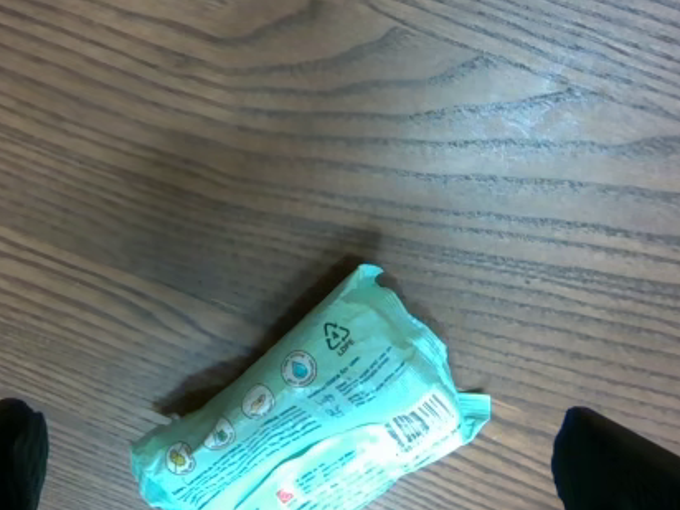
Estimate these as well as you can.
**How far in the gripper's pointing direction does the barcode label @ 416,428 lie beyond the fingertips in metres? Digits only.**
0.076

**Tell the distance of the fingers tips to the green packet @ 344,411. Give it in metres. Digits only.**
0.104

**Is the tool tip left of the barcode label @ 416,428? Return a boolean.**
True

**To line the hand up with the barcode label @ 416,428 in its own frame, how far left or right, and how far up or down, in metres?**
0.046 right / 0.076 down

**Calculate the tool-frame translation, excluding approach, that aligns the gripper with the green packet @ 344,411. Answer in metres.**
0.019 right / 0.068 down

